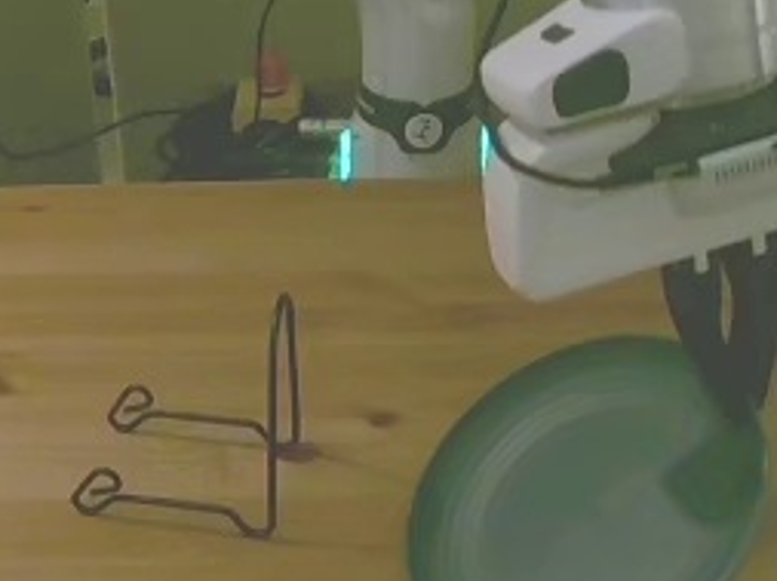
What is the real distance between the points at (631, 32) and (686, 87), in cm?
3.2
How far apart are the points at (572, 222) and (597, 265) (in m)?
0.02
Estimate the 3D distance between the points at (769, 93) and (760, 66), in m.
0.03
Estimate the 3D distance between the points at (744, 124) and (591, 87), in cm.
8.1
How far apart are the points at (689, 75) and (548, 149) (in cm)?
6.0
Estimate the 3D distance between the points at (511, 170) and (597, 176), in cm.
4.1
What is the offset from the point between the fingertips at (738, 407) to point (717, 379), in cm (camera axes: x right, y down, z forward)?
-1.8, -1.5, -2.0
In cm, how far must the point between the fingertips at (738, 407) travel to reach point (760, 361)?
3.1
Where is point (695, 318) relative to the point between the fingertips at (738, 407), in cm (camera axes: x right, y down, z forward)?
-3.3, -4.4, -3.2
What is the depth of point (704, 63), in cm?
46.3
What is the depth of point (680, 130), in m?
0.50
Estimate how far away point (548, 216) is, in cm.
50.2
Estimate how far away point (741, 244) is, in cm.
52.6
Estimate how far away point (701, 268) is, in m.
0.53
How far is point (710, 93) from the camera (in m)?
0.48
